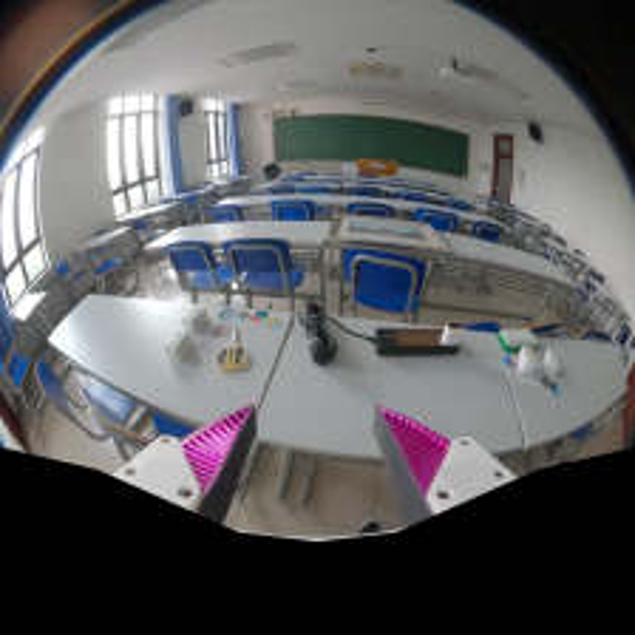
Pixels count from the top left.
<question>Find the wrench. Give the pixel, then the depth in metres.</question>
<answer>This photo doesn't show any wrench.</answer>
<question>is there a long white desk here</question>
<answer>Yep</answer>
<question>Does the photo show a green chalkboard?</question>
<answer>Yep</answer>
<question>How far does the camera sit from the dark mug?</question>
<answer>I can't find the dark mug in this picture.</answer>
